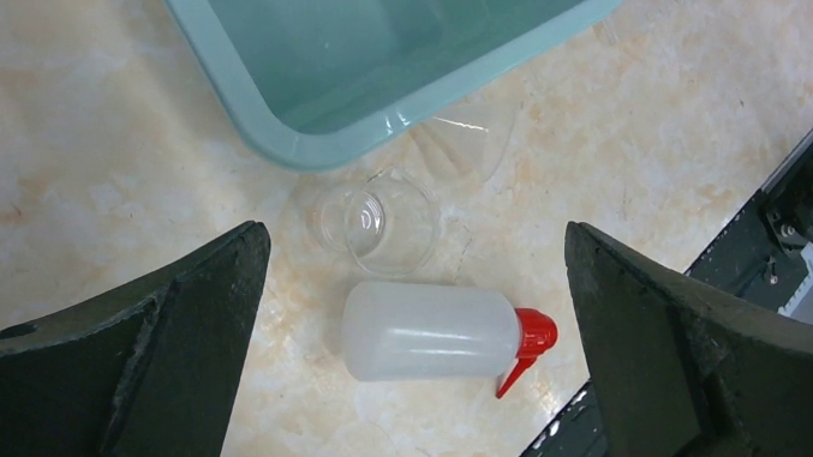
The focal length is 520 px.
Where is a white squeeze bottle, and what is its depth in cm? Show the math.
Location: (426, 331)
Edges: (443, 377), (454, 286)
Size in pixels = √((454 − 443)² + (377 − 286)²) = 92 px
Physical size ≈ 5.6 cm
Depth = focal length × physical size ÷ size in pixels = 520 × 5.6 ÷ 92 = 31.7 cm
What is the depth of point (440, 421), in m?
0.365
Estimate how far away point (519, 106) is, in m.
0.408
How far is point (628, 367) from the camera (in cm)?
10.4
